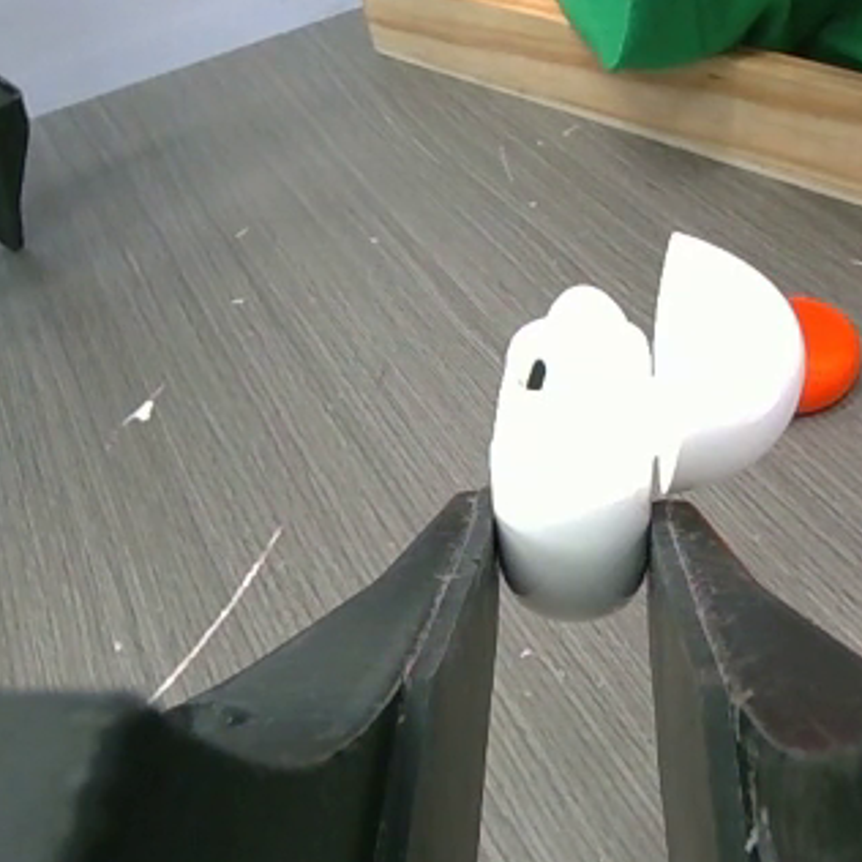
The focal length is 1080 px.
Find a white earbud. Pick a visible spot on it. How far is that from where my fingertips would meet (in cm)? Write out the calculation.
Where the fingertips would meet: pixel (572, 520), depth ≈ 14.9 cm
White earbud: pixel (612, 421), depth ≈ 13.0 cm
Forward = object depth - fingertip depth = 13.0 - 14.9 = -1.9 cm
Right of the fingertips ≈ 0.5 cm
Down from the fingertips ≈ -1.4 cm
Distance = √(forward² + right² + down²) = √((-1.9)² + 0.5² + (-1.4)²) = 2.4 cm
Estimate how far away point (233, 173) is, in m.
0.546
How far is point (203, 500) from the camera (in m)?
0.369
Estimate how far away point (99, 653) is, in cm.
32.5
